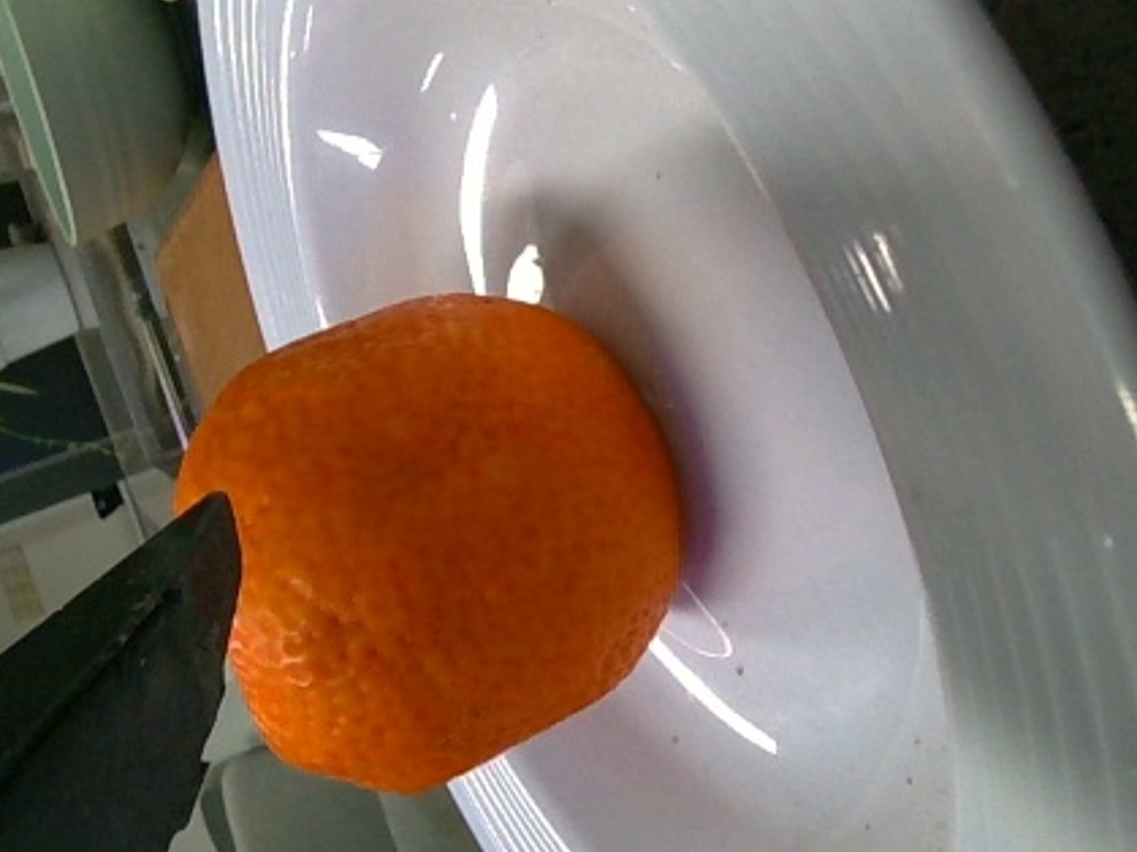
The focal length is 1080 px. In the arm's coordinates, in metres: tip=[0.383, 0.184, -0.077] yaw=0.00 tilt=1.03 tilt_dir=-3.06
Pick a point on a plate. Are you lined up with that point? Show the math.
Plate: pixel (582, 23)
Going straight down, the gripper lands at: (919, 405)
Error right in the picture: about -0.059 m
Error up in the picture: about 0.024 m
Picture right, in the arm's axes = (cos(yaw), sin(yaw)) = (cos(0.00), sin(0.00)) = (1.000, 0.000)
Picture up, in the arm's axes = (-sin(yaw), cos(yaw)) = (0.000, 1.000)
Move = error right * picture right + error up * picture up = -0.059 * (1.000, 0.000) + 0.024 * (0.000, 1.000) = (-0.059, 0.024) m
New position = tip + move = (0.383, 0.184) + (-0.059, 0.024) = (0.324, 0.208) m
Distance to move = sqrt((-0.059)^2 + 0.024^2) = 0.064 m
Lined up (within 0.02 m)? 0.064 >= 0.02, so no
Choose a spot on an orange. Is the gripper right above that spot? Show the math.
Orange: pixel (443, 470)
Going straight down, the gripper lands at: (919, 405)
Error right in the picture: about -0.041 m
Error up in the picture: about -0.026 m
Picture right, in the arm's axes = (cos(yaw), sin(yaw)) = (cos(0.00), sin(0.00)) = (1.000, 0.000)
Picture up, in the arm's axes = (-sin(yaw), cos(yaw)) = (0.000, 1.000)
Move = error right * picture right + error up * picture up = -0.041 * (1.000, 0.000) + (-0.026) * (0.000, 1.000) = (-0.041, -0.026) m
New position = tip + move = (0.383, 0.184) + (-0.041, -0.026) = (0.342, 0.158) m
Distance to move = sqrt((-0.041)^2 + (-0.026)^2) = 0.049 m
Lined up (within 0.02 m)? 0.049 >= 0.02, so no
